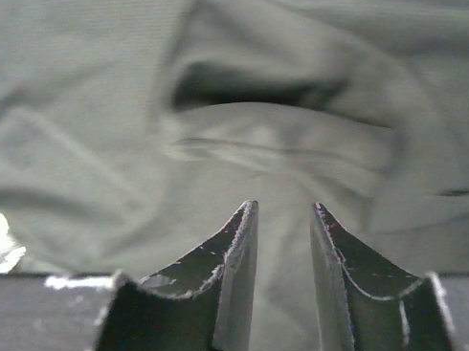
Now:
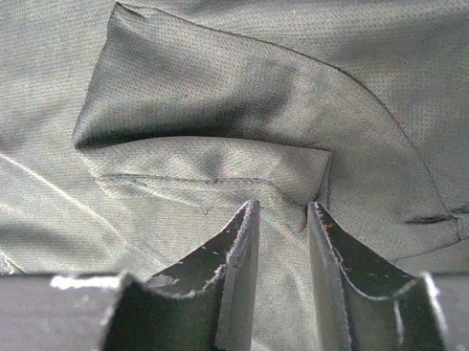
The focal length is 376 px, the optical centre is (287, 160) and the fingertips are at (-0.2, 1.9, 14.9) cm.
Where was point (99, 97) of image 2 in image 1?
[184, 58]
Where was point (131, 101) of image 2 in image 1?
[215, 66]
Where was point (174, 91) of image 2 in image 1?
[254, 63]
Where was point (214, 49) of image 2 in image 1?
[296, 29]
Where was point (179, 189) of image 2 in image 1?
[254, 156]
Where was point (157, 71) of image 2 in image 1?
[239, 43]
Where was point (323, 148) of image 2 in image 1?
[390, 127]
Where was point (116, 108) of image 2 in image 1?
[200, 71]
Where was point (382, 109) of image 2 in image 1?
[435, 99]
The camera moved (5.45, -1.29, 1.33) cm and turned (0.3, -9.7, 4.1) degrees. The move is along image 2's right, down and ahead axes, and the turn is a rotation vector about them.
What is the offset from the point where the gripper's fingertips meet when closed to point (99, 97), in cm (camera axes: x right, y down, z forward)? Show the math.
Same point in image 1: (184, 58)
Lens distortion: small
Without the rotation = (184, 58) rotated by (-0.3, 9.7, -4.1) degrees = (243, 69)
Disparity in x = 243 - 99 = 144 px
Pixels from centre = 243 - 287 = -44 px
Depth = (focal length × move right - pixels from centre × move ahead) / disparity = (376 × 5.45 - (-44) × 1.33) / 144 = (2049.2 - (-58.52)) / 144 = 2107.72 / 144 = 14.6 cm
Right of the camera = (x - centre x) × depth / focal length = (99 - 287) × 14.6 / 376 = -7.3 cm
Down from the camera = (y - centre y) × depth / focal length = (97 - 160) × 14.6 / 376 = -2.4 cm
From the fingertips = (right, down, depth) - fingertips = (-7.3, -2.4, 14.6) - (-0.2, 1.9, 14.9) = (-7.1, -4.3, -0.3) cm
If I closed now, would that point be between the fingertips? no
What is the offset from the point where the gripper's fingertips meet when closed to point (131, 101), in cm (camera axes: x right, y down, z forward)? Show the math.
Same point in image 1: (215, 66)
Lens distortion: small
Without the rotation = (215, 66) rotated by (-0.3, 9.7, -4.1) degrees = (273, 73)
Disparity in x = 273 - 131 = 142 px
Pixels from centre = 273 - 287 = -14 px
Depth = (focal length × move right - pixels from centre × move ahead) / disparity = (376 × 5.45 - (-14) × 1.33) / 142 = (2049.2 - (-18.62)) / 142 = 2067.82 / 142 = 14.6 cm
Right of the camera = (x - centre x) × depth / focal length = (131 - 287) × 14.6 / 376 = -6.1 cm
Down from the camera = (y - centre y) × depth / focal length = (101 - 160) × 14.6 / 376 = -2.3 cm
From the fingertips = (right, down, depth) - fingertips = (-6.1, -2.3, 14.6) - (-0.2, 1.9, 14.9) = (-5.9, -4.2, -0.3) cm
If I closed now, would that point be between the fingertips? no
